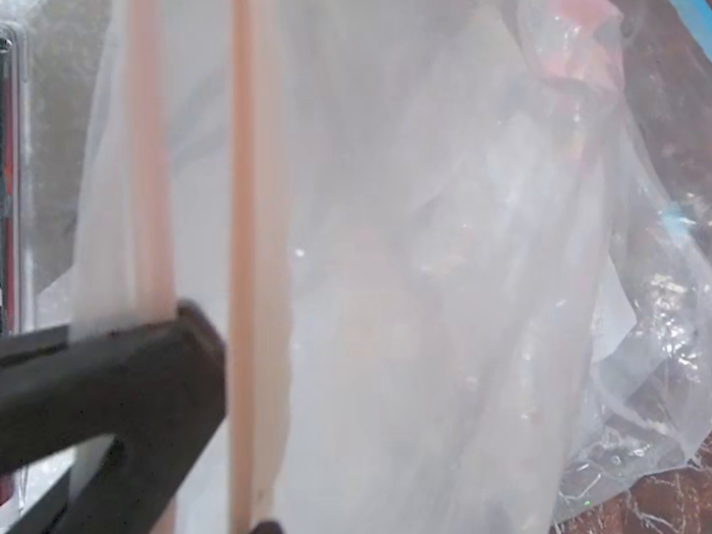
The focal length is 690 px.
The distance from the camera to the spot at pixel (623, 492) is 39 cm.
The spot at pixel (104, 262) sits 11 cm from the camera.
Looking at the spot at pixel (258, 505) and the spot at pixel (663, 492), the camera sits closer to the spot at pixel (258, 505).
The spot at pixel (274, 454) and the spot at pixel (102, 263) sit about 4 cm from each other.
